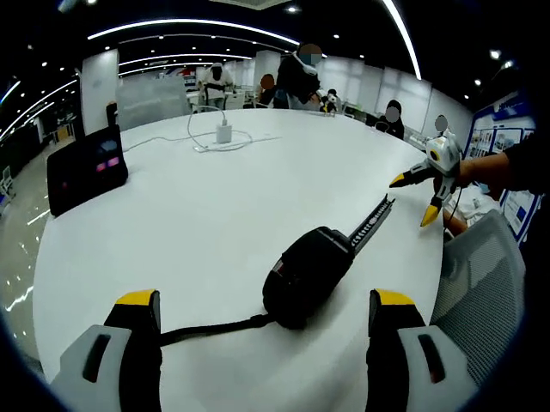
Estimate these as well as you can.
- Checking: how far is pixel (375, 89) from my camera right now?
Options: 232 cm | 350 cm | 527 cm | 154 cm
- 350 cm
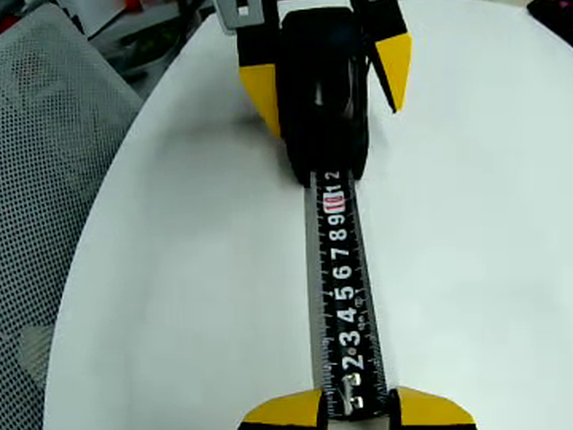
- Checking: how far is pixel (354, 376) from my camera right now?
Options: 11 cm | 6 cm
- 11 cm
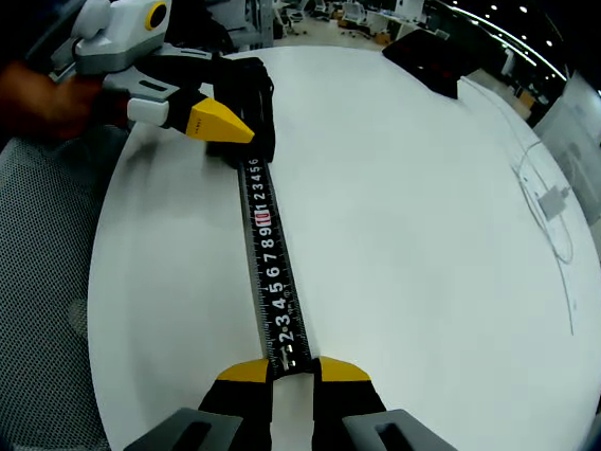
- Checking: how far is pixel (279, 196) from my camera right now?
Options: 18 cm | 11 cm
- 18 cm
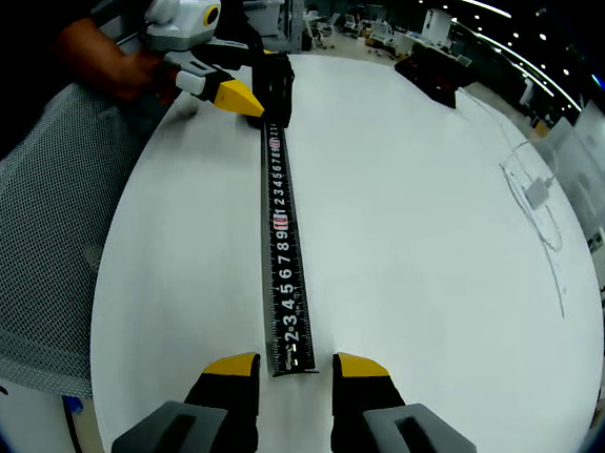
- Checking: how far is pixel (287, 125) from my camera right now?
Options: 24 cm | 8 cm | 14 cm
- 24 cm
